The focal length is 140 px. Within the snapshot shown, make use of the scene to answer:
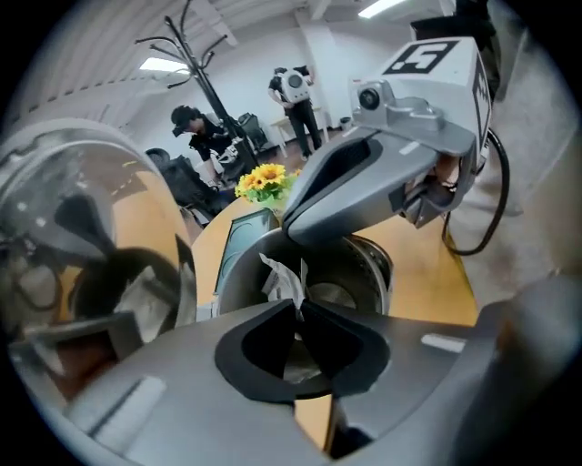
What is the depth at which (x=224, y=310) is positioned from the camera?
0.333 ft

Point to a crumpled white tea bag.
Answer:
(283,276)

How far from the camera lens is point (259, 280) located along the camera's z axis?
14.4cm

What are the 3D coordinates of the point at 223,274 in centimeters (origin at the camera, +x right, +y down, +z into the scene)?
(-17.9, 10.7, 31.7)

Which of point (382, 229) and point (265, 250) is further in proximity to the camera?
point (382, 229)

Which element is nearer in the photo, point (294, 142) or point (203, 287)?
point (203, 287)

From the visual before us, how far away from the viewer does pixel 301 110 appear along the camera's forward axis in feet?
5.110

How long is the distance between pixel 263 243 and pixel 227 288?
54 mm

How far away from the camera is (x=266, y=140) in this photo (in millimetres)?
2863

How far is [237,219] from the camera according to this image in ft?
1.389

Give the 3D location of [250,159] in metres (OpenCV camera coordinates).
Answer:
(-0.232, -0.388, 0.666)

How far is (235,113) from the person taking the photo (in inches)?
92.87

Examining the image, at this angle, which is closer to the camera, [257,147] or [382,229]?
[382,229]

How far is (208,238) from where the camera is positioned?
52.8 cm

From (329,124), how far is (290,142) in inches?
40.72

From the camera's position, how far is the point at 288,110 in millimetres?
1581

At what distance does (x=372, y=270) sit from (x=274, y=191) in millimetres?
358

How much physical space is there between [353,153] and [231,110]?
3.729m
